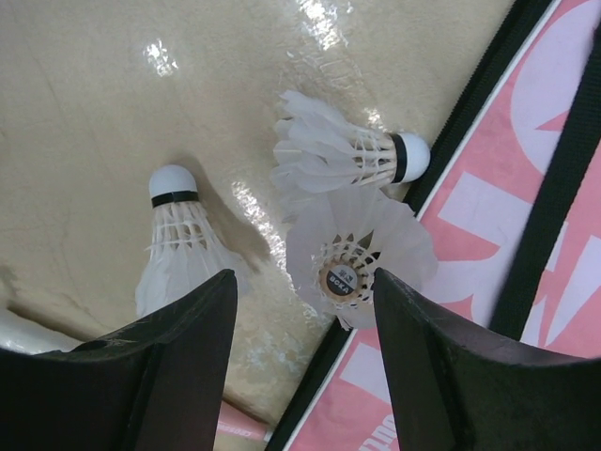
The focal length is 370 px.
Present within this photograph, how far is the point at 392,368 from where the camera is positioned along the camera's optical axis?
0.12m

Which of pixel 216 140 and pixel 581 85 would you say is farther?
pixel 216 140

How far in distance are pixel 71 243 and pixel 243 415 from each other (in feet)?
0.55

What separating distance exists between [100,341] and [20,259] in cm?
23.4

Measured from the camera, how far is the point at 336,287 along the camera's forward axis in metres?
0.17

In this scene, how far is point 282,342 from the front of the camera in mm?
252

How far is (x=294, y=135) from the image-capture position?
0.16 metres

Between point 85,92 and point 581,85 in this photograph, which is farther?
point 85,92

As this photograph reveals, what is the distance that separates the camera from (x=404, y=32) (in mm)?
193

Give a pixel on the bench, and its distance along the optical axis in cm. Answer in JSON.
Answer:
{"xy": [114, 114], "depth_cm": 21.8}

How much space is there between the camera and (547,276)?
0.671ft

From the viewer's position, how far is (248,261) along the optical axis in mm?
237

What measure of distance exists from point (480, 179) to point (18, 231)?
0.29 metres

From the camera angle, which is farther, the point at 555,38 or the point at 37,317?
the point at 37,317

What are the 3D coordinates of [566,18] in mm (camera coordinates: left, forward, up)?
(-119, 169, 98)

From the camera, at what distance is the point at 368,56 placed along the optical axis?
198 millimetres

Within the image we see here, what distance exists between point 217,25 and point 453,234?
0.17m

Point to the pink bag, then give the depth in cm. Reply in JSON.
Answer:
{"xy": [526, 235], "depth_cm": 19.7}

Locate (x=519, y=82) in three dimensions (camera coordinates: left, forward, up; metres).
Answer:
(-0.103, 0.177, 0.072)
